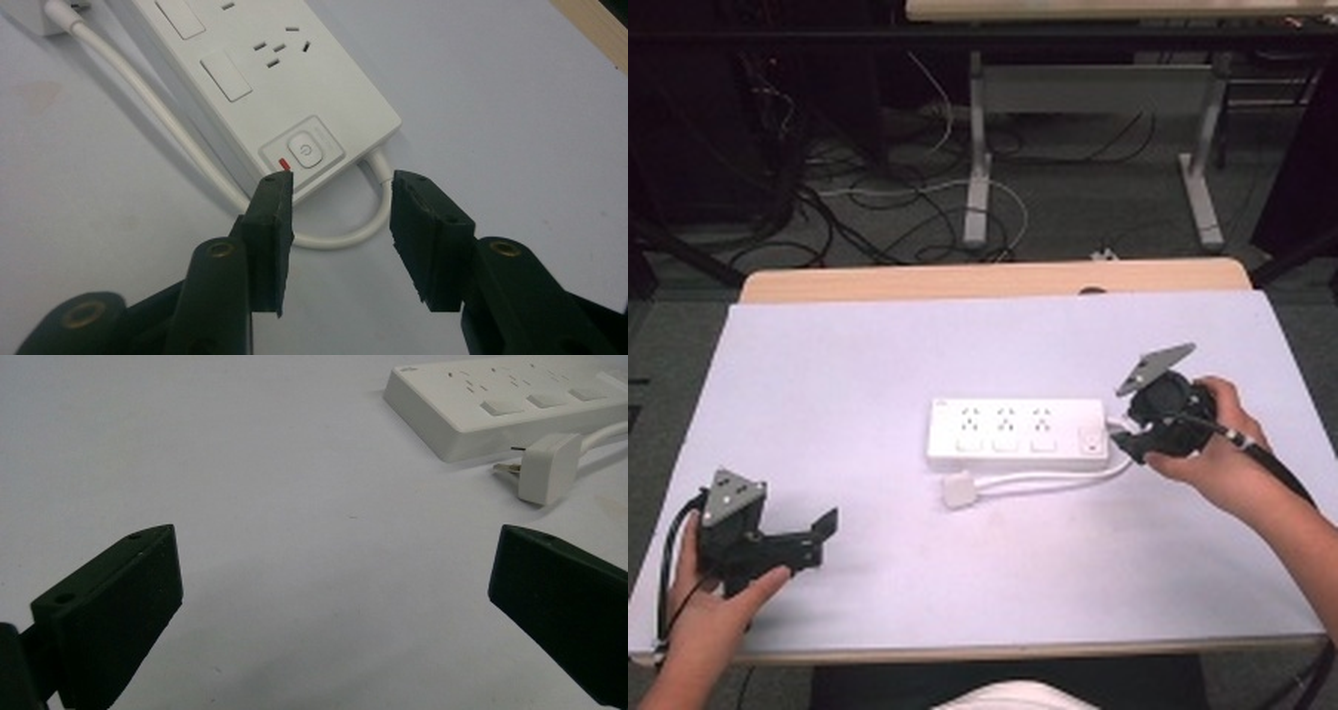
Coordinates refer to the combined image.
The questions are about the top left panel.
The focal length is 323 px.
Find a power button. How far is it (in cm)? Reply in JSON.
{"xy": [307, 150], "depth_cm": 16.5}
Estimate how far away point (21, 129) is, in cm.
16.6
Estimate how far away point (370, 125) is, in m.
0.179
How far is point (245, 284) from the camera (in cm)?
6.0
